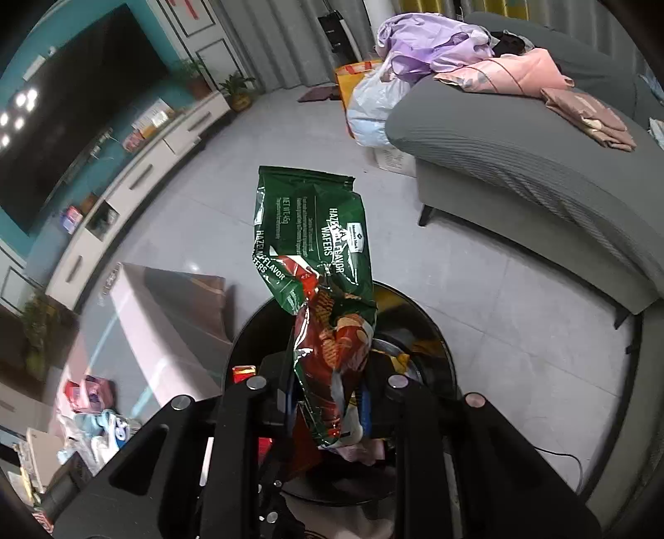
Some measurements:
**Need depth of pixel (x=349, y=67) from the camera. In cm, please. Leave out the unit.**
91.6

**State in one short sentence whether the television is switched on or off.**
The television is switched off.

**Is the distance from the camera to the green wafer bag at pixel (x=319, y=265) smaller than the distance from the camera to the grey sofa at pixel (x=518, y=165)? (Y/N)**
Y

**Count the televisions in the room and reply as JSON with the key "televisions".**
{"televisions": 1}

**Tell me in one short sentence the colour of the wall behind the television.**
The wall behind the television is teal.

**How far are the green wafer bag at pixel (x=319, y=265) and pixel (x=154, y=222) from each other? In cm, please. Leave out the unit.**
172.2

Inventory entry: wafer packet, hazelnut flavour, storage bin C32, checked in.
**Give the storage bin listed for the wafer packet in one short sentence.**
The wafer packet is listed in storage bin C32.

**Please determine how far apart the grey sofa at pixel (x=518, y=165) and pixel (x=408, y=144) are. In cm, please. Leave out the unit.**
23.2

